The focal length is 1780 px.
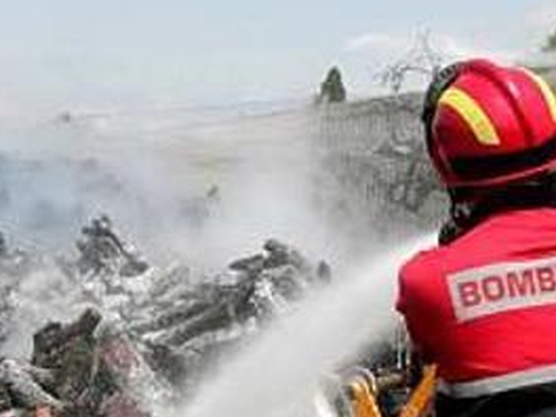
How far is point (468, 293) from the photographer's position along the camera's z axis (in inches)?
148

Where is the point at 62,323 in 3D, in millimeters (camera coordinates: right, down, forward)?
(-1541, 819, 12669)

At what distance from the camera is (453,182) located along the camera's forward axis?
3851 mm

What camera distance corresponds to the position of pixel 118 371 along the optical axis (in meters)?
10.8

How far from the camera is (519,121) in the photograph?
12.5ft

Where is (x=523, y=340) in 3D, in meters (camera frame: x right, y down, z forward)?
(0.51, 0.27, 3.74)

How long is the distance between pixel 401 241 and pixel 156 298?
4.78 meters

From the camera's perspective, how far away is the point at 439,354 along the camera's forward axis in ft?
12.6

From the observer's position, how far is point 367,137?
2128 cm

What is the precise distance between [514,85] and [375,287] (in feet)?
27.8

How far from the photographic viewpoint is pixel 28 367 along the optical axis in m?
11.2

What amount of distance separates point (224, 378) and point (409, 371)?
7.01 ft

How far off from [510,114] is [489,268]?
12.8 inches

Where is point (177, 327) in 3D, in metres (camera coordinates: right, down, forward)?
(-0.69, 0.82, 12.32)

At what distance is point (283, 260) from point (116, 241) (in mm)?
1997

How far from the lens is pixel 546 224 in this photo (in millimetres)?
3810

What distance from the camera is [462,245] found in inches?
150
